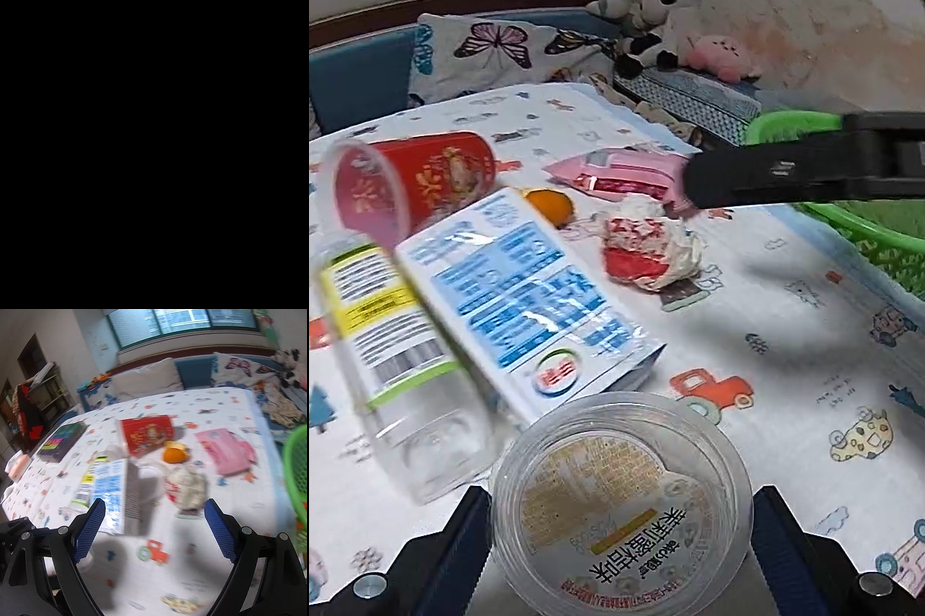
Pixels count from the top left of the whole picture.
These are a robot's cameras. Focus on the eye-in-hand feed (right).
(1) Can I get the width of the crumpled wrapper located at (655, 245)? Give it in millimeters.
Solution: approximately 54 millimeters
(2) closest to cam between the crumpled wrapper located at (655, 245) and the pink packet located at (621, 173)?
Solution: the crumpled wrapper
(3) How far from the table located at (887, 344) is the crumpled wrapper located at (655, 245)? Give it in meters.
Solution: approximately 0.163 meters
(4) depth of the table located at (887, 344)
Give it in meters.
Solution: approximately 0.268 meters
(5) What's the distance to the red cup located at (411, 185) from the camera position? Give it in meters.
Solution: approximately 0.240 meters
